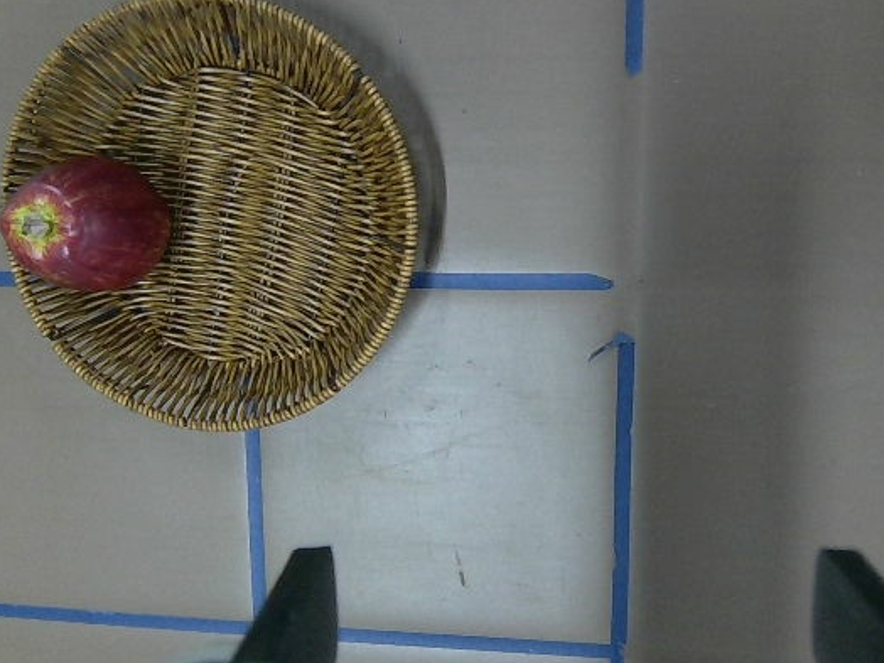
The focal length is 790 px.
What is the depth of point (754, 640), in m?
0.494
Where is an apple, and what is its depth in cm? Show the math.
Location: (86, 225)
Edge pixels: (38, 274), (139, 172)
Size in pixels = √((139 − 38)² + (274 − 172)²) = 144 px
Actual size ≈ 7.7 cm
Distance = focal length × actual size ÷ size in pixels = 790 × 7.7 ÷ 144 = 42.2 cm
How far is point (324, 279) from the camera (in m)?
0.481
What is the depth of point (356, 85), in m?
0.429
